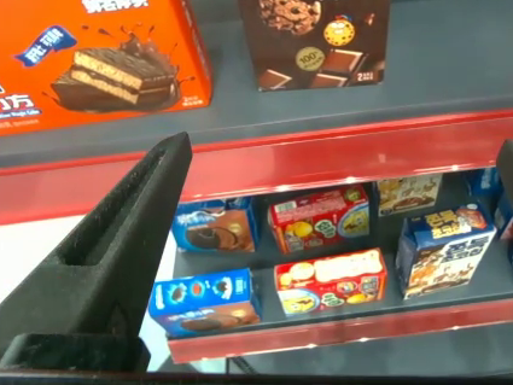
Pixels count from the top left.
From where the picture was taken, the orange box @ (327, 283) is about 19 in away.
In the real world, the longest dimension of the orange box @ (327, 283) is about 5 in.
